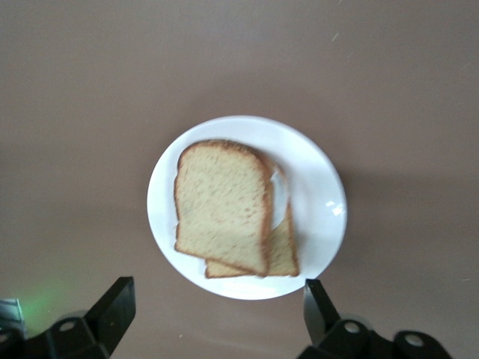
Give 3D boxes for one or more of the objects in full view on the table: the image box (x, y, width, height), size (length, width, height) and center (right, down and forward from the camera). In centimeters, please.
- white plate: [147, 116, 200, 184], [22.5, 22.4, 3.3], [0.5, 3.8, 34.5] cm

